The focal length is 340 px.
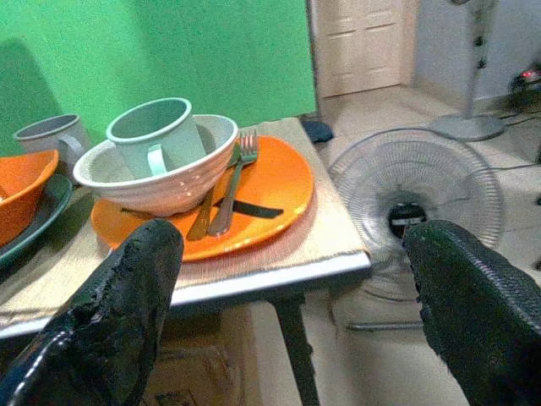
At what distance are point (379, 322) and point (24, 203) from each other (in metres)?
0.87

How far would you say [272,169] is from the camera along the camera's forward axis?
14.67 inches

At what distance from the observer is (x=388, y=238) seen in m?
0.81

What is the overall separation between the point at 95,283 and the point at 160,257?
19mm

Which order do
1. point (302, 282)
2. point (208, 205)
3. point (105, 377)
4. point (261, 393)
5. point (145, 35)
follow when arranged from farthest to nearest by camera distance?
point (261, 393), point (145, 35), point (208, 205), point (302, 282), point (105, 377)

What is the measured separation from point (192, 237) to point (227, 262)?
0.149ft

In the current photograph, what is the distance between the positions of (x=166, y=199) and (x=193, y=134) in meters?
0.07

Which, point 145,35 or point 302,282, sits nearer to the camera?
point 302,282

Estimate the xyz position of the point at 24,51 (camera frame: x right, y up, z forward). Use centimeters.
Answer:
(-33.1, 19.9, 45.7)

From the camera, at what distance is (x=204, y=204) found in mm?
333

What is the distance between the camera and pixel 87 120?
509 millimetres

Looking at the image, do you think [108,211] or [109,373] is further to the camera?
[108,211]

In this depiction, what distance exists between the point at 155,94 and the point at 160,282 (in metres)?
0.47

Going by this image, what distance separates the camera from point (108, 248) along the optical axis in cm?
31.9

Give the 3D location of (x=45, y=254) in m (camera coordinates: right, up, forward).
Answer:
(-0.217, -0.052, 0.327)

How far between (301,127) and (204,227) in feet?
0.82

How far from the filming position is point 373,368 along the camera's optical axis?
840 millimetres

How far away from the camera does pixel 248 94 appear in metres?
0.51

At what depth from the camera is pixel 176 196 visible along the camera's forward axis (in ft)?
0.94

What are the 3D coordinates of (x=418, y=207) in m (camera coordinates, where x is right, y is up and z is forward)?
(0.339, -0.018, 0.785)

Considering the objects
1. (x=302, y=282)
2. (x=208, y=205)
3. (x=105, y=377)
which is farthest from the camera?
(x=208, y=205)

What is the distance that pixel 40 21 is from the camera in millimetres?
442
